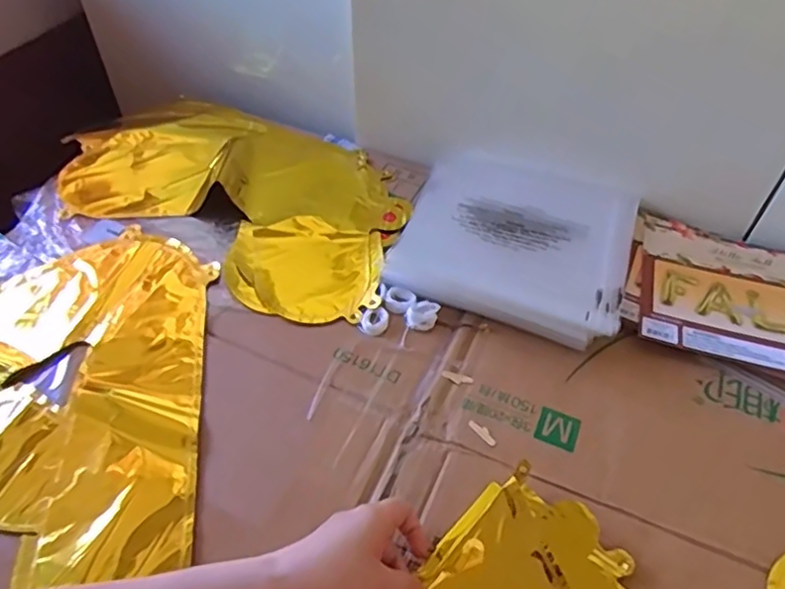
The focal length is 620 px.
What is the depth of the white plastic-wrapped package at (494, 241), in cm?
62.9
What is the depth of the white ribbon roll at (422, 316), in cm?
58.0
